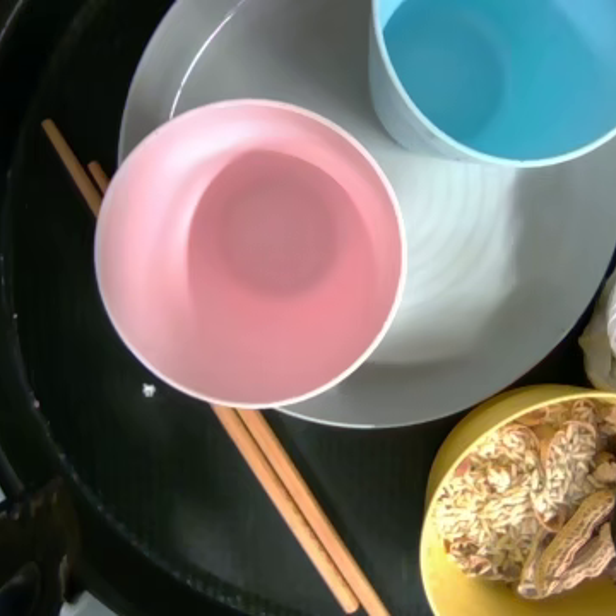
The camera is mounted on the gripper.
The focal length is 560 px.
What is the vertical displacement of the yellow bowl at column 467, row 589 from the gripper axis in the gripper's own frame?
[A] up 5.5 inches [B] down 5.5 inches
B
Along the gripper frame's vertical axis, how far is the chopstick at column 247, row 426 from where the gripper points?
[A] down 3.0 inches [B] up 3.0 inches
A
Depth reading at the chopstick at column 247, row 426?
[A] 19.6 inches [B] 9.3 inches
B
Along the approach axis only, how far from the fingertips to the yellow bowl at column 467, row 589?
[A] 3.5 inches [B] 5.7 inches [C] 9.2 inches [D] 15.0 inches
A
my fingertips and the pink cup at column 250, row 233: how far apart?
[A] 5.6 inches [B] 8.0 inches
A
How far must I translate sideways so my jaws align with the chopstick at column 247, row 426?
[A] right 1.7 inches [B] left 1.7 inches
B
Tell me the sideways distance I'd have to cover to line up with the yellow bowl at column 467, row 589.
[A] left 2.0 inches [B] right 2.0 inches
B
